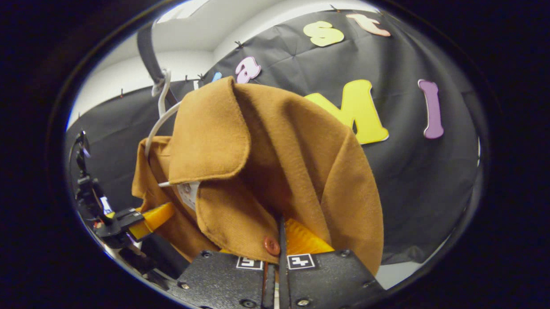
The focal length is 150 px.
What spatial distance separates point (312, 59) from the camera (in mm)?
539

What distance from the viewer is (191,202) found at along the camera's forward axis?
18.2 centimetres

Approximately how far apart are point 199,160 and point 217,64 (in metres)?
1.331

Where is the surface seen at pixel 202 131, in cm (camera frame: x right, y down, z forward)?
(-4.8, -1.8, 8.6)

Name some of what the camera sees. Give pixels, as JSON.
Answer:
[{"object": "reddish-brown button", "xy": [271, 246]}]

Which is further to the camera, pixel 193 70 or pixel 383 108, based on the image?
pixel 193 70

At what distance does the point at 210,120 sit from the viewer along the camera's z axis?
85mm

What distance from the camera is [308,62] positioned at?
1.823 ft

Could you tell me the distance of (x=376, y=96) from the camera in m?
0.411

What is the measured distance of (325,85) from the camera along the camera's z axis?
1.749 ft

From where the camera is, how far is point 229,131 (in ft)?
0.270

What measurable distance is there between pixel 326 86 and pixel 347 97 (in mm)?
113

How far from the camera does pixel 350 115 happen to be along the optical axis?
19.28 inches

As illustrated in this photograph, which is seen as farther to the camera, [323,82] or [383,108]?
[323,82]

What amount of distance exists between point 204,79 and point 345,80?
1222 mm

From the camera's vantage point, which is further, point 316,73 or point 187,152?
point 316,73

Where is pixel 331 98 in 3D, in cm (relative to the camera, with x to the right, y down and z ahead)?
(23.7, -27.3, 52.7)

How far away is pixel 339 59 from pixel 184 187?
29.97 inches
